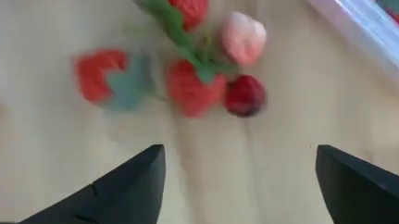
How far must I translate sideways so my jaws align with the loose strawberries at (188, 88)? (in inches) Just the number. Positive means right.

-1.1

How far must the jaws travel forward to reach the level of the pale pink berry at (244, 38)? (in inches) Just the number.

2.8

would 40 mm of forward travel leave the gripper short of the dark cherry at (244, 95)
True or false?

True.

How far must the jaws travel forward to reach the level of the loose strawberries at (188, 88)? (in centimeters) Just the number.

5.5

